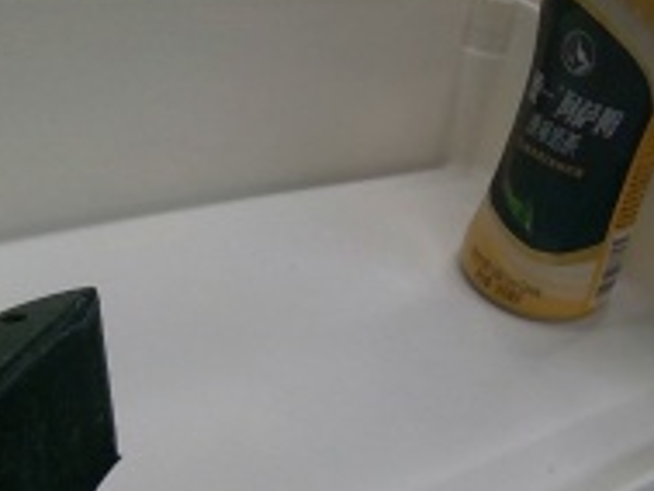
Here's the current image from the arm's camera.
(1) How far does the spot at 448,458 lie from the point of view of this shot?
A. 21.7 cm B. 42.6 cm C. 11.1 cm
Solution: A
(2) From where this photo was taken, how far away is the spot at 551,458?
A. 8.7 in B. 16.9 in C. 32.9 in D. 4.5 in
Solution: A
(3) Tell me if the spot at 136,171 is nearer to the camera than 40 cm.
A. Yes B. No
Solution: A
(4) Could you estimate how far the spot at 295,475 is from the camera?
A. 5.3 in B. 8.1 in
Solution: B
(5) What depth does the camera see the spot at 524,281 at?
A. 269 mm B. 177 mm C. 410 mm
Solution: A
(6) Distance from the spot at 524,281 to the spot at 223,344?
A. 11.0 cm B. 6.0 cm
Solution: A
